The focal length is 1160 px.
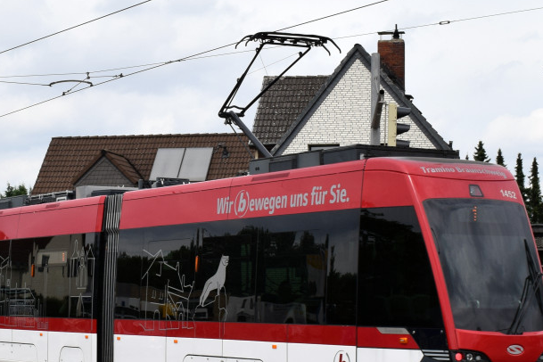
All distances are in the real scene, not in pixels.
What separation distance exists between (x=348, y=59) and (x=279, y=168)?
2596 centimetres

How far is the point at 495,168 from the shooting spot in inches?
581

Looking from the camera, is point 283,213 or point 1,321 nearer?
point 283,213

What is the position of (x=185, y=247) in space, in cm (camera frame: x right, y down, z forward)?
(-131, 100, 1748)

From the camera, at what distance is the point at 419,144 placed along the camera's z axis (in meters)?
41.2

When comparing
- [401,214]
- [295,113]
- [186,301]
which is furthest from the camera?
[295,113]

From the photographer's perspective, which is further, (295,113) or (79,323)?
(295,113)

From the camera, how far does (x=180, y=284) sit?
1747cm

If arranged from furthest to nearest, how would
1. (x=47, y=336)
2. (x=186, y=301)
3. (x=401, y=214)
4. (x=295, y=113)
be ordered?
(x=295, y=113), (x=47, y=336), (x=186, y=301), (x=401, y=214)

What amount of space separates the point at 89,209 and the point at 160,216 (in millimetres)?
2418

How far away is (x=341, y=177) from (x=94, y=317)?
6597mm

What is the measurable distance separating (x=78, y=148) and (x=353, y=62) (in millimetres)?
19514

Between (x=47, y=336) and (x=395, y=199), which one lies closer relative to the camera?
(x=395, y=199)

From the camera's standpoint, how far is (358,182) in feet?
47.7

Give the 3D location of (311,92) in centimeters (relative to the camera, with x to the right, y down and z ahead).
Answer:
(159, -354, 4659)

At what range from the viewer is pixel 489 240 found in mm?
13940

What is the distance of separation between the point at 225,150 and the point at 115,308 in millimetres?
31652

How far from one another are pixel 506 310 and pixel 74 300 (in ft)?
29.3

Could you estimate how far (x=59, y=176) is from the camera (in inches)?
2164

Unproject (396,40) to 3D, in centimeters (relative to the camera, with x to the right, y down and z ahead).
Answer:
(477, -539, 4496)

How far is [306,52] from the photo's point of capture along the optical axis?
21816 mm

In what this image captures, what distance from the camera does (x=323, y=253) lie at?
14803 millimetres

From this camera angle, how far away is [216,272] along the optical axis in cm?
1674
